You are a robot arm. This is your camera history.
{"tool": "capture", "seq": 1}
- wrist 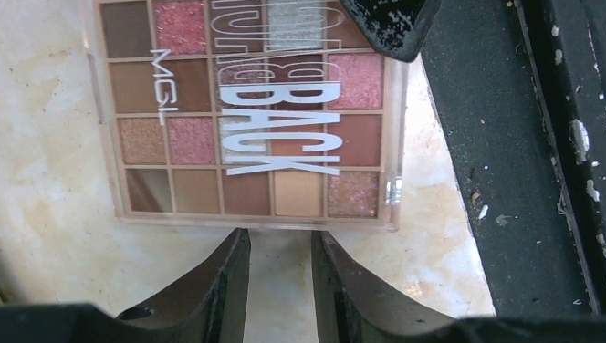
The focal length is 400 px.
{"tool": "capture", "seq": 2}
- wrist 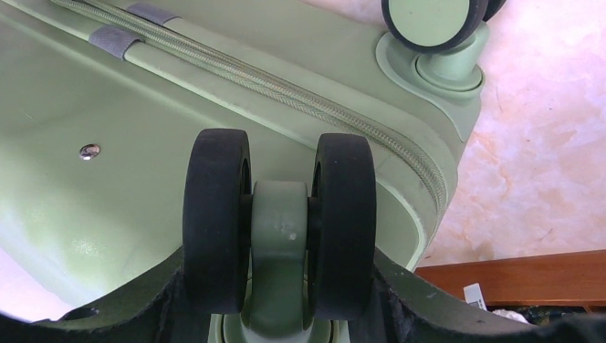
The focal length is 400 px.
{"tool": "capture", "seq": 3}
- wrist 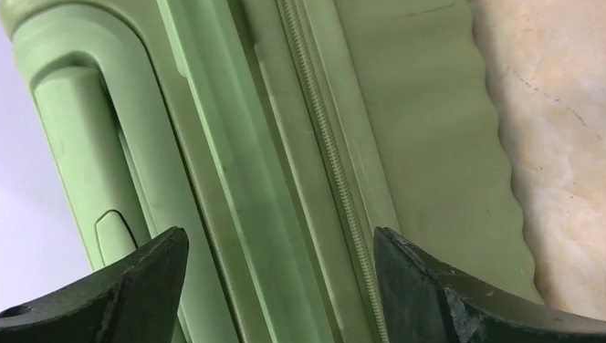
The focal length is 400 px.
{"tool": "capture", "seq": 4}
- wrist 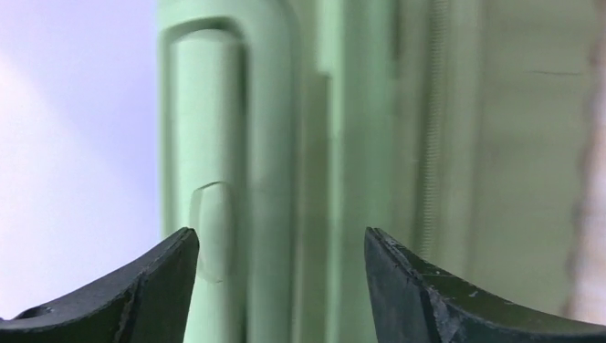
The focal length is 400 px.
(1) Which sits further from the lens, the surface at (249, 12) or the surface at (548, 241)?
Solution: surface at (548, 241)
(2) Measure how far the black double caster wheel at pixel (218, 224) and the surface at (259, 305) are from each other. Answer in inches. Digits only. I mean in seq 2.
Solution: 1.3
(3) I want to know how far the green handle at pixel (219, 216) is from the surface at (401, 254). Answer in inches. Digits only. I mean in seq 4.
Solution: 3.0
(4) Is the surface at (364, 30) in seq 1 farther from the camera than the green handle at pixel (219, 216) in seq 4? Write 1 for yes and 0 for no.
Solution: 0
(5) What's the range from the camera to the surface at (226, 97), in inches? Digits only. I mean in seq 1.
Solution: 5.4
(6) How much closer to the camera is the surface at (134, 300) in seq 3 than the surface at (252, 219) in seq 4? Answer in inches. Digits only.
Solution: 2.7
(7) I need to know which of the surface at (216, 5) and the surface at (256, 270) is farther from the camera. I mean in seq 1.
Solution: surface at (256, 270)
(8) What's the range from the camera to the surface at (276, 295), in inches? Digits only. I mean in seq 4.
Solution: 6.6
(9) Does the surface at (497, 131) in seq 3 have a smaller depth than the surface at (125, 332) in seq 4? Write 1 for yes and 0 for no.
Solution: 0
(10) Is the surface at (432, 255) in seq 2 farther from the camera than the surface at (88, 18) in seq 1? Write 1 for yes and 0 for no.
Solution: 1
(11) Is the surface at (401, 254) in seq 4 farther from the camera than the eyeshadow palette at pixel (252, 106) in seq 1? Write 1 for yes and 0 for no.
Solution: 0
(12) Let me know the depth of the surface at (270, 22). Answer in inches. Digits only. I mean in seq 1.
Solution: 5.1
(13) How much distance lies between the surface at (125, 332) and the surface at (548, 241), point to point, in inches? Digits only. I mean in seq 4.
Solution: 9.5
